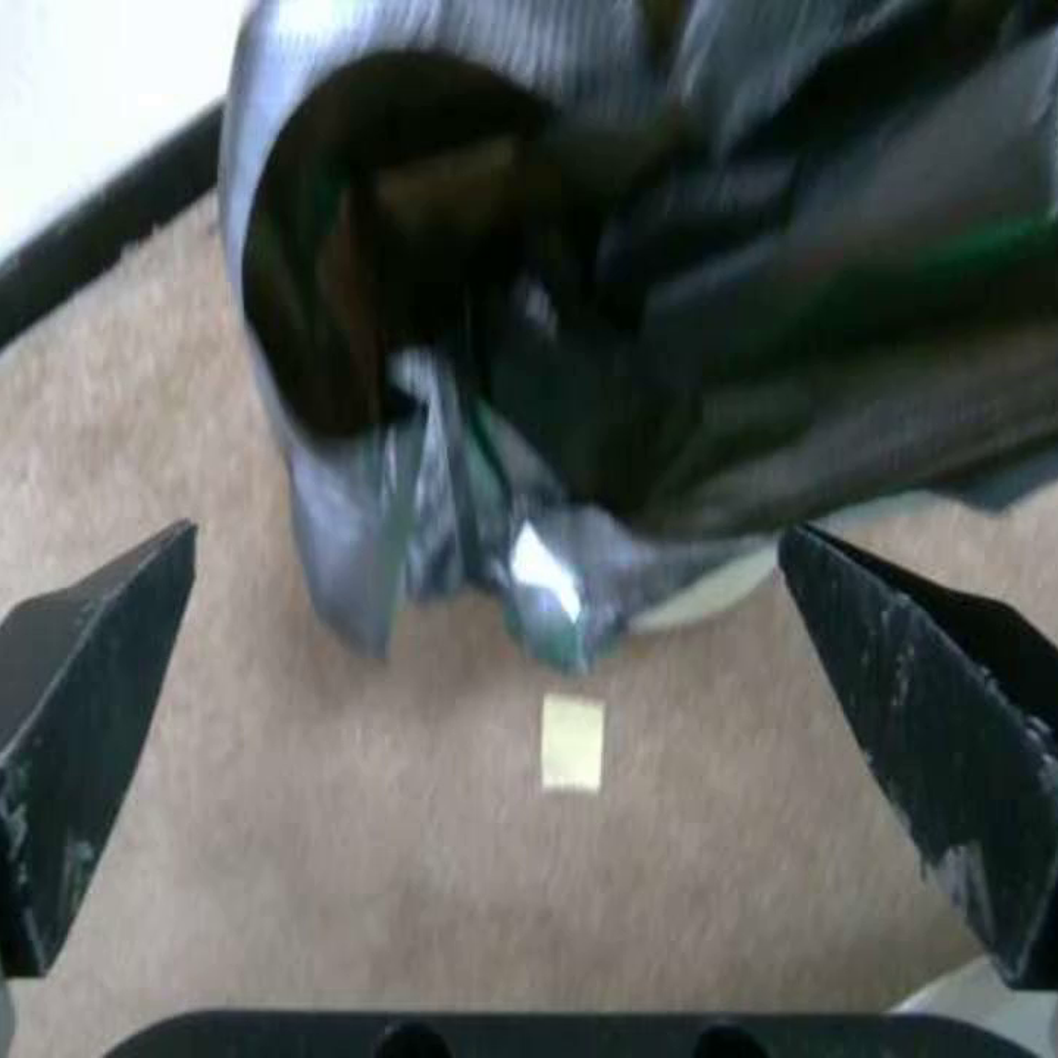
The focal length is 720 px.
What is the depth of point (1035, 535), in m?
0.384
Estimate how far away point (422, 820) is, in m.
0.437
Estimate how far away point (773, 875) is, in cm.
38.2
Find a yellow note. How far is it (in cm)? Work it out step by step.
Position in the image: (573, 742)
Edge pixels: (539, 742), (604, 745)
Size in the image = sqrt((604 - 539)^2 + (745 - 742)^2) = 65 px
Actual size: about 3.7 cm
Distance = focal length * actual size / size in the image = 720 * 3.7 / 65 = 41.0 cm
